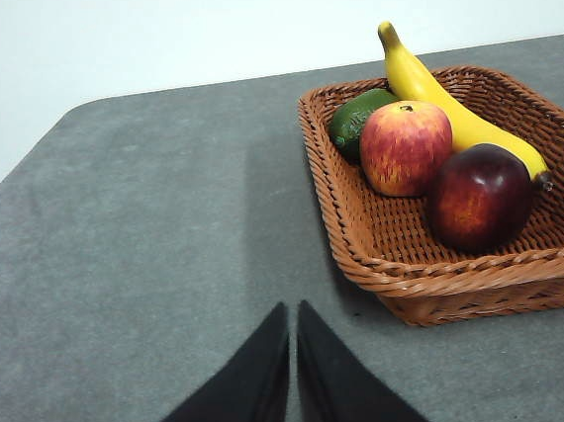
Kindly provide the distance between the plum near (479, 197) and the thing near (405, 147). ~7.3 cm.
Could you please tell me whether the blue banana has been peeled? The banana is actually yellow rather than blue, and it is unpeeled.
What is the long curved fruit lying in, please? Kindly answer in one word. Basket
Grasp planning: width of the plum near (479, 197)? ~5.9 cm.
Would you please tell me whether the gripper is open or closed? The gripper looks closed or nearly closed, with its dark fingers close together.
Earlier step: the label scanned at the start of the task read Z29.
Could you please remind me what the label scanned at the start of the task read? The label scanned at the start of the task read Z29.
